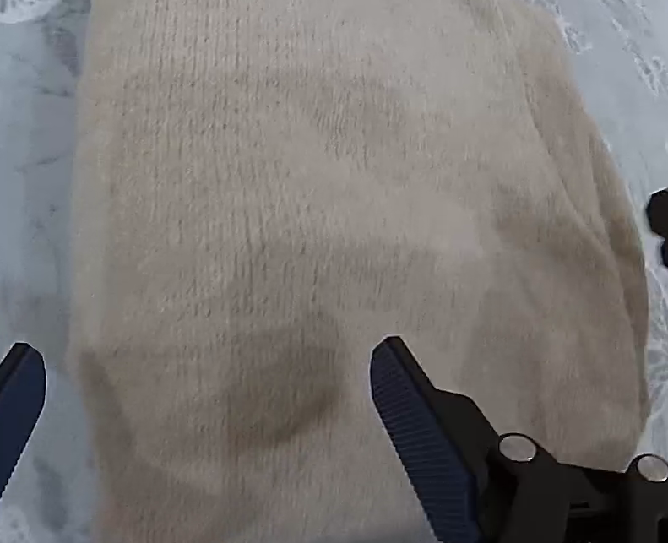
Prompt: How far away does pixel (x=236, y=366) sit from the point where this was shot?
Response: 5.2 inches, roughly.

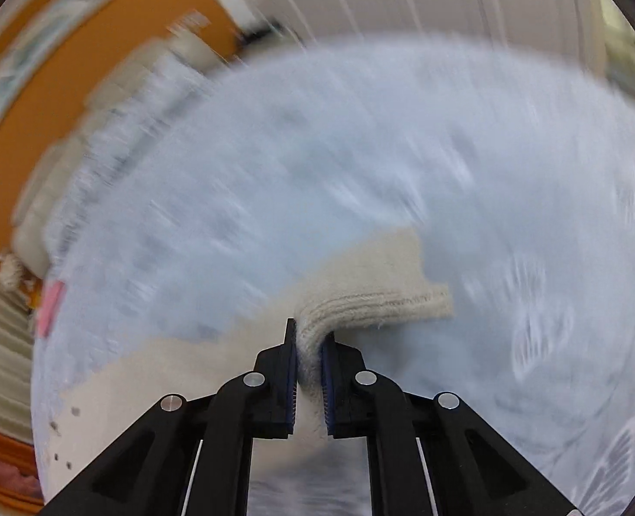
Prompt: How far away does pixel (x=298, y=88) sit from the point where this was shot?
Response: 18.0 inches, roughly.

